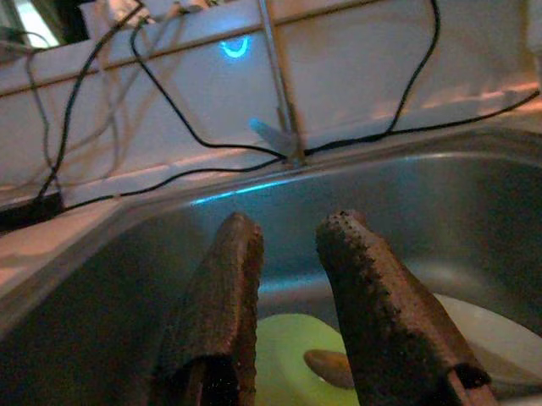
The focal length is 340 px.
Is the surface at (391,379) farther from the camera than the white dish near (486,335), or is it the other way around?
the white dish near (486,335)
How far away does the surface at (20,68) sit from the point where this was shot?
18.7 inches
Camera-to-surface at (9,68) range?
18.7 inches
